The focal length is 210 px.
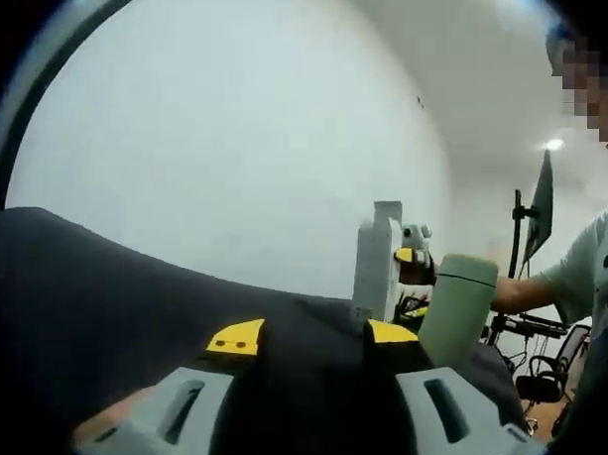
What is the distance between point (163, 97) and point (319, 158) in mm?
529

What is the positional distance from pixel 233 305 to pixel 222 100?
48.9 cm

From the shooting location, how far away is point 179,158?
1.334ft

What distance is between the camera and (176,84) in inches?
13.97

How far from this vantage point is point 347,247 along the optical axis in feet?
2.741

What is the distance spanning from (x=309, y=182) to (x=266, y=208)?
0.591ft

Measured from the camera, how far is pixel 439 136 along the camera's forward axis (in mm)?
1658

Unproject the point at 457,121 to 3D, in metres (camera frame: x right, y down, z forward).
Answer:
(1.479, -1.038, 1.425)

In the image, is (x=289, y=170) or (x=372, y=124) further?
(x=372, y=124)

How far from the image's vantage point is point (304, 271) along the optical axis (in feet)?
2.308

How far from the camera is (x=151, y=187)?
376mm

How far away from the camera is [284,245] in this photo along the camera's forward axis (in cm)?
63.5

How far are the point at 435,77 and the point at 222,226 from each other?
6.145 feet

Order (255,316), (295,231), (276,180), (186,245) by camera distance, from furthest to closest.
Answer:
(295,231) > (276,180) > (186,245) > (255,316)

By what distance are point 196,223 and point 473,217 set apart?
2728mm

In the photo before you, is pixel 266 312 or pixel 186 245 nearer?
pixel 266 312

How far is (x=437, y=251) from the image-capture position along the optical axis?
5.792 feet

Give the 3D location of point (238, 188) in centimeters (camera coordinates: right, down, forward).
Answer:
(-16.9, -10.0, 51.7)

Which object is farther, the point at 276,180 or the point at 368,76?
the point at 368,76

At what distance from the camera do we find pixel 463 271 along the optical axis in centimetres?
12.8

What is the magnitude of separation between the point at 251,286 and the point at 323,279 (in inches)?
12.55

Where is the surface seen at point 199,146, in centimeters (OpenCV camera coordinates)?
(-25.3, -19.6, 43.4)

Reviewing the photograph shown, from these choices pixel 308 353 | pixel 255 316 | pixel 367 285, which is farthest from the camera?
pixel 367 285
